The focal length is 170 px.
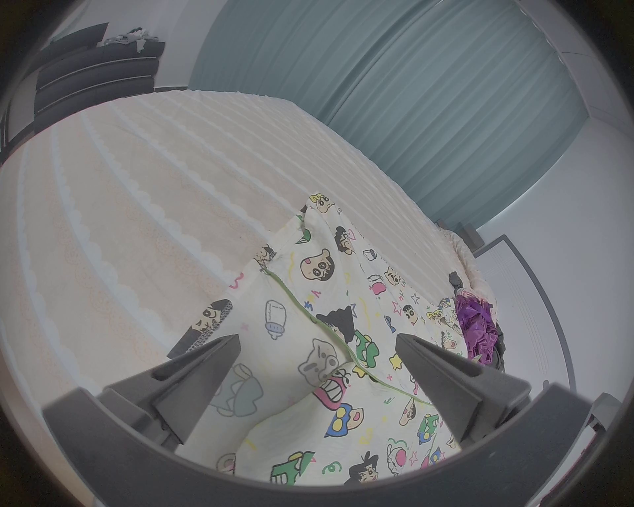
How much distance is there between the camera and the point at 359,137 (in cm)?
116.7

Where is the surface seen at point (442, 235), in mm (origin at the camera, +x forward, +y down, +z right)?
(1088, -133, 936)

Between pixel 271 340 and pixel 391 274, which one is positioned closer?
pixel 271 340

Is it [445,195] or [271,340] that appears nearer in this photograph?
[271,340]

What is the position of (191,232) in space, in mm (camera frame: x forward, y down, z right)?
(153, -22, -129)

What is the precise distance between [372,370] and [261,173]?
0.338m

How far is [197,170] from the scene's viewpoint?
0.198 metres

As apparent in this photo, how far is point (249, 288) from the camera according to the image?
0.158m

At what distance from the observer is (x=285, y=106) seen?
0.735m

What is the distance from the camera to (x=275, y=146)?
366 millimetres

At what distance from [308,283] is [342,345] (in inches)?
3.17

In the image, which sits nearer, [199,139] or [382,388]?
[382,388]

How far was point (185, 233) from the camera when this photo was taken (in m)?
0.148

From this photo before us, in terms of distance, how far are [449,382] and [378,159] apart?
59.59 inches

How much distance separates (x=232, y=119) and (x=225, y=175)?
26.4cm

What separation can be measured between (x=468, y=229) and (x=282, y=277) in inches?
77.56

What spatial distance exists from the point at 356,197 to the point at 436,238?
2.281 feet

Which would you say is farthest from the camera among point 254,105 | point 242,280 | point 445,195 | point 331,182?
point 445,195

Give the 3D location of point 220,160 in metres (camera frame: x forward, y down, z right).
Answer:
(0.235, -0.150, -0.155)

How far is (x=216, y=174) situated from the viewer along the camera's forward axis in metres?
0.215

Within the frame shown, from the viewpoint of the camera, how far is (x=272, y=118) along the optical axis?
0.493m

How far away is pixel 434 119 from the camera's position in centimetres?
91.1

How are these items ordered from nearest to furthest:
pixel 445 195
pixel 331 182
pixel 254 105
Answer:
pixel 331 182 → pixel 254 105 → pixel 445 195
